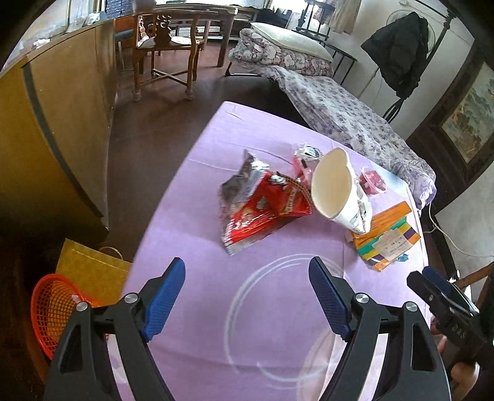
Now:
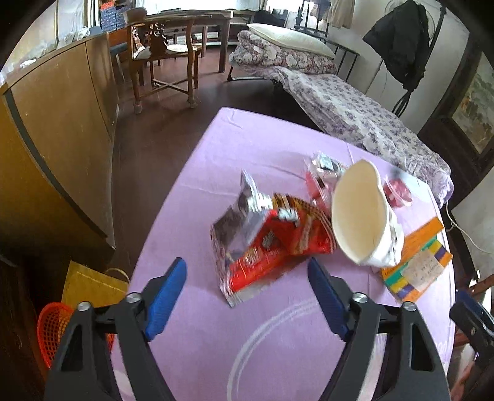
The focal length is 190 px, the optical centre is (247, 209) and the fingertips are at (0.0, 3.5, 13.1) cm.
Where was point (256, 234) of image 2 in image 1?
[252, 198]
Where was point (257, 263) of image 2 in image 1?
[252, 221]
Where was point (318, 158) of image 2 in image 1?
[303, 147]
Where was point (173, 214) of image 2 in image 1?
[185, 182]
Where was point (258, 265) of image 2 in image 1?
[253, 222]
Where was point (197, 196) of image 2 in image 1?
[205, 169]
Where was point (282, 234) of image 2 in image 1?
[273, 198]
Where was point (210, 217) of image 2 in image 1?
[215, 185]
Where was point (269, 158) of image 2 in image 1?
[265, 146]
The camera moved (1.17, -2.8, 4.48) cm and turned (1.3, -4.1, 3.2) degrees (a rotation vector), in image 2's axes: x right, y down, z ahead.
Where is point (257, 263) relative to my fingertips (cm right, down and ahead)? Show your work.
Match in image 1: (252, 221)
Lens distortion: small
Corrected for the turn = (252, 221) rotated by (-1.3, 4.1, -3.2) degrees = (266, 225)
Parallax in y = 225 − 263 = -38 px
Pixels from centre = 225 − 209 = 16 px
Depth = (focal length × move down − pixels from centre × move ahead) ÷ parallax = (190 × (-2.8) − 16 × 4.48) ÷ (-38) = (-532 − 71.68) ÷ (-38) = -603.68 ÷ (-38) = 15.9 cm
Right of the camera = (x − centre x) × depth ÷ focal length = (257 − 247) × 15.9 ÷ 190 = 0.8 cm
Down from the camera = (y − centre y) × depth ÷ focal length = (263 − 209) × 15.9 ÷ 190 = 4.5 cm
Offset = (right, down, depth) − fingertips = (0.8, 4.5, 15.9) − (0.0, 3.5, 13.1) = (0.8, 1.0, 2.8) cm
Would the fingertips close on that exact spot? no
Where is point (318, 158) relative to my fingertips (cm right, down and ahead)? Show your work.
Match in image 1: (303, 147)
Lens distortion: too large to triangulate
Depth by eye ≈ 17.6 cm
Right of the camera ≈ 7.0 cm
Down from the camera ≈ -5.2 cm
Offset = (right, down, depth) − fingertips = (7.0, -5.2, 17.6) − (0.0, 3.5, 13.1) = (7.0, -8.7, 4.5) cm
Would the fingertips close on that exact spot? no
